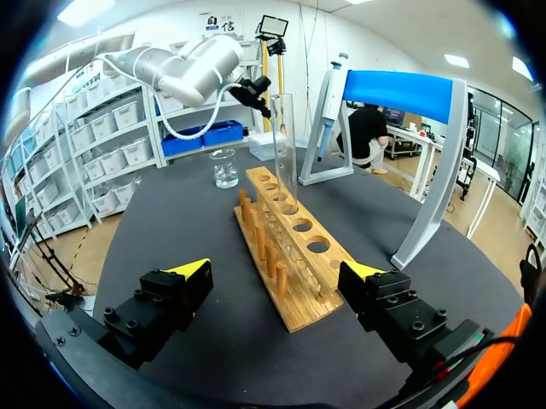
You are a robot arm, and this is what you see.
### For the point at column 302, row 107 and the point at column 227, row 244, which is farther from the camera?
the point at column 302, row 107

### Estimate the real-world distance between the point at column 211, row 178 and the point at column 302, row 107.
~93.3 inches

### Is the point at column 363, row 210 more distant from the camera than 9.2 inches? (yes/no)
yes

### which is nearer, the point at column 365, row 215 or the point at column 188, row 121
the point at column 365, row 215

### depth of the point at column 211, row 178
~19.2 inches

